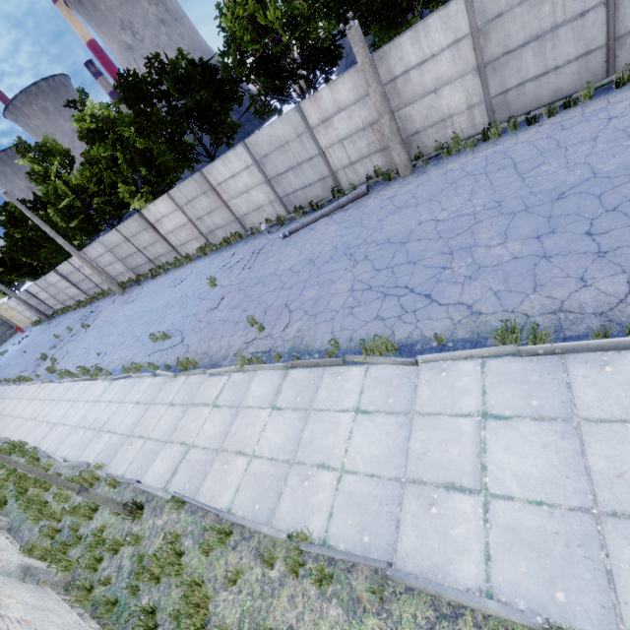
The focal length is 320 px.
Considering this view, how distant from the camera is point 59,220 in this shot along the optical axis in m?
24.9

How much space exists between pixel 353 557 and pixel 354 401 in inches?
91.2

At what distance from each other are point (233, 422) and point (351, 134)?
36.2ft

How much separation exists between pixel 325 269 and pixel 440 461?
662 centimetres

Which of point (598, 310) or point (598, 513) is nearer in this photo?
point (598, 513)

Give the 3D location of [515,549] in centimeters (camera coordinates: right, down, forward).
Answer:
(209, 245, 329)

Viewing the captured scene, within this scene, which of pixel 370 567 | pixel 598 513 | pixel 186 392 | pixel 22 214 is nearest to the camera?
pixel 598 513

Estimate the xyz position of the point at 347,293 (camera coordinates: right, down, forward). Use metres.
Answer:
(0.86, -0.55, 8.17)

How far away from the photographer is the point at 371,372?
234 inches

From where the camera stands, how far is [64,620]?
4.84 meters

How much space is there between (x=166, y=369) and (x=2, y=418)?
14077 mm

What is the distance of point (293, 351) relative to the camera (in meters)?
7.64

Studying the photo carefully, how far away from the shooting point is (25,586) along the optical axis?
5508 millimetres

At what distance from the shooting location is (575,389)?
4016 mm

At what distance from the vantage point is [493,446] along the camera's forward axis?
4.04 meters

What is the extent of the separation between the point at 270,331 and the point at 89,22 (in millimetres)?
110885

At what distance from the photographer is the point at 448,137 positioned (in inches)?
436

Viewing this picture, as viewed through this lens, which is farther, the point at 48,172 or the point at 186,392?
the point at 48,172

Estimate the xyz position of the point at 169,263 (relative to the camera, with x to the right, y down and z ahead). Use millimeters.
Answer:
(-9953, -3543, 21594)

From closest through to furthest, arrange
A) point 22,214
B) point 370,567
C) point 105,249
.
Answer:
point 370,567
point 105,249
point 22,214

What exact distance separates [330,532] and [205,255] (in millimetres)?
17065

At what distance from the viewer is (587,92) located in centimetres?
857

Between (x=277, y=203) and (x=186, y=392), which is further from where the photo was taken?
(x=277, y=203)
